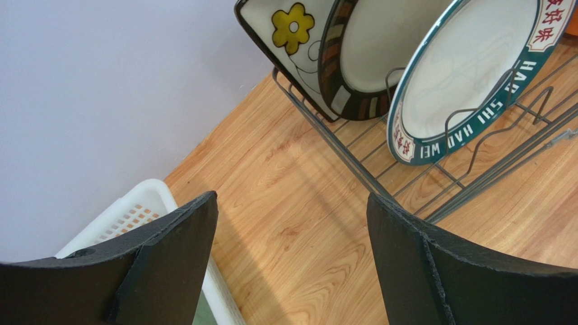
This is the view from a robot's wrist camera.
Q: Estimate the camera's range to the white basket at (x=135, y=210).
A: Depth: 15.0 in.
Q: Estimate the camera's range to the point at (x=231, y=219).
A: Depth: 16.8 in.
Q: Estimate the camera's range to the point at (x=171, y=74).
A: Depth: 16.3 in.
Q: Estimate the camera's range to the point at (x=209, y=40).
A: Depth: 16.5 in.
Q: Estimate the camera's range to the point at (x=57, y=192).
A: Depth: 16.1 in.
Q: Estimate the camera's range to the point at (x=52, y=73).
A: Depth: 12.9 in.
